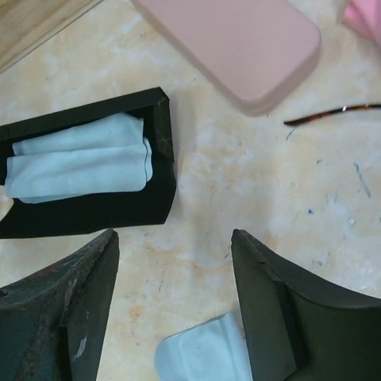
Estimate the camera's range to the closed pink case at (236,44).
Around 214 mm.
Is the camera closer to the point at (251,291) than to the point at (195,150)? Reply YES or NO.
YES.
What's the as-the-crow-flies distance from the point at (251,291) to the closed pink case at (236,44)?
Around 171 mm.
The point at (92,28) — depth?
Around 285 mm.
Which would the camera see as farther away: the point at (154,69) or the point at (337,70)?
The point at (154,69).
Estimate the real-world distance between the point at (154,69) and the point at (337,70).
Around 142 mm.
How far is it from the point at (227,205) over to the point at (195,150)?
Around 49 mm.
